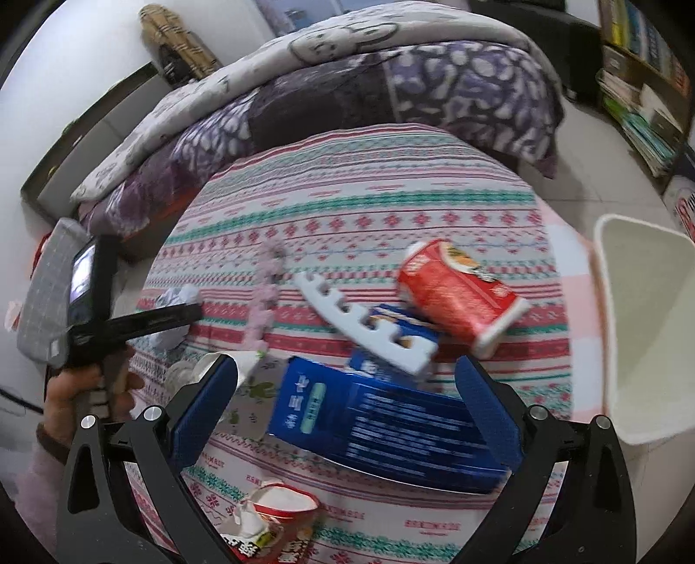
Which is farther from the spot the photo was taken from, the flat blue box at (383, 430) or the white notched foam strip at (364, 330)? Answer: the white notched foam strip
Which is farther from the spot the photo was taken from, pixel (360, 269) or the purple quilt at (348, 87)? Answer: the purple quilt at (348, 87)
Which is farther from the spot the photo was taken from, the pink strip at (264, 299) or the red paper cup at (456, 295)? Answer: the pink strip
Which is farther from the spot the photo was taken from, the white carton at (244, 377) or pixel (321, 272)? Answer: pixel (321, 272)
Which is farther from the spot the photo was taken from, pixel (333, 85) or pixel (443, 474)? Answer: pixel (333, 85)
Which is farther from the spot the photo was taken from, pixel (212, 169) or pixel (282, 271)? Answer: pixel (212, 169)
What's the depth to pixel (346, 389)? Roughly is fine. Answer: 15 centimeters
